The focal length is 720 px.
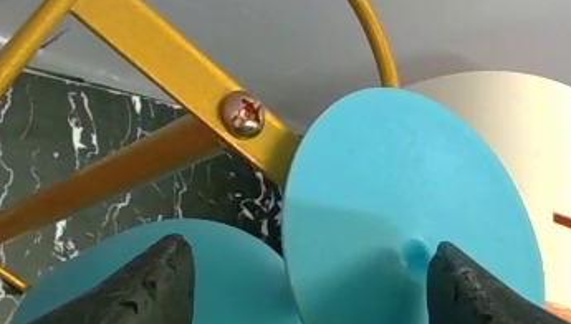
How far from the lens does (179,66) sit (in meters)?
0.131

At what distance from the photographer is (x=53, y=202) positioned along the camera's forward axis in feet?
0.639

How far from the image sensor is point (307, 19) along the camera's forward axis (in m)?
0.463

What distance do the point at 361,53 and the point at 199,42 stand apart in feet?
0.379

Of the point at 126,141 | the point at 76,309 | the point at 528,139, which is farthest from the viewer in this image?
the point at 126,141

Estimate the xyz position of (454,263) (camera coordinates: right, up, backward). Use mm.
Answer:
(28, -17, -119)

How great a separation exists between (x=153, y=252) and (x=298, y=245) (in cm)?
2.6

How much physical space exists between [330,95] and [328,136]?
43.4 centimetres

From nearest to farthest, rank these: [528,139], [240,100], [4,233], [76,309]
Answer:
[76,309]
[240,100]
[4,233]
[528,139]

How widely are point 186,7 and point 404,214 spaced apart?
32.1 cm

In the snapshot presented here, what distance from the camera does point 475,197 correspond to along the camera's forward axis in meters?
0.163

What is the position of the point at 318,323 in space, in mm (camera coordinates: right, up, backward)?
(6, -28, -126)

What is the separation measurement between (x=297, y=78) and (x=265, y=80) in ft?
0.078

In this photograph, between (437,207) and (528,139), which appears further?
(528,139)

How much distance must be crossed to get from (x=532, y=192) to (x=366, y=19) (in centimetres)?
29.5

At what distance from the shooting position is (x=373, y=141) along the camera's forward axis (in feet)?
0.487

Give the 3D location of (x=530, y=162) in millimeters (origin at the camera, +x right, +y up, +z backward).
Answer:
(153, -1, -440)

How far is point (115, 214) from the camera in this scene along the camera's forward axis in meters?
0.494

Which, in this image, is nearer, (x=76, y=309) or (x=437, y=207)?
(x=76, y=309)

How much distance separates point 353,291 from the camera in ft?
0.436

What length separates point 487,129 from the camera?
0.458 meters

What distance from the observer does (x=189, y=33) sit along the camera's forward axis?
0.471 m
